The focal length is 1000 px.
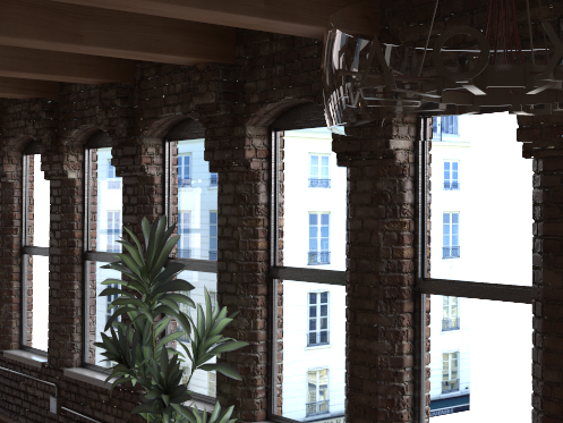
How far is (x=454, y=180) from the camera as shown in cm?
552

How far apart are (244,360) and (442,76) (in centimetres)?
525

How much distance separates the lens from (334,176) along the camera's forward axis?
6.39 metres

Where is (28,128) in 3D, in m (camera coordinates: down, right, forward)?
(-0.76, -2.30, 9.38)

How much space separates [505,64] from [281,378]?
5202 millimetres

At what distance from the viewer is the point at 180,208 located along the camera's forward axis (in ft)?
26.1

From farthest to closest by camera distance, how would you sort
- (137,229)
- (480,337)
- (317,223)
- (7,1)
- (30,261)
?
(30,261), (137,229), (317,223), (7,1), (480,337)

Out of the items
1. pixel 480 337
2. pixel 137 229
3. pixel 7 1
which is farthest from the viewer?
pixel 137 229

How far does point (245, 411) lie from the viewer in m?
6.93

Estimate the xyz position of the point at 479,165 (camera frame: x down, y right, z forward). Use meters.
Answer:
(-0.25, 1.07, 5.36)

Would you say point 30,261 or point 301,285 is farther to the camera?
point 30,261

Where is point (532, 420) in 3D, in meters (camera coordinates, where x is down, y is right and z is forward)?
(1.03, 1.24, 4.89)

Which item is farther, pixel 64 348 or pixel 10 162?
pixel 10 162

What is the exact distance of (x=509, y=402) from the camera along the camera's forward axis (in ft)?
16.9

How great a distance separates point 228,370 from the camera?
654cm

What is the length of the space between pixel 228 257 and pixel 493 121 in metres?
4.57

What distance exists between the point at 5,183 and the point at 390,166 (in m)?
5.88

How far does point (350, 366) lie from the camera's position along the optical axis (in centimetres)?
595

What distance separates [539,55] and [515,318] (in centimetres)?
350

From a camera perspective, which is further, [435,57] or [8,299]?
[8,299]

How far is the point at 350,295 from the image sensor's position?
595cm

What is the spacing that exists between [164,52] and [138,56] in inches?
7.0

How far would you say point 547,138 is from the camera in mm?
2539
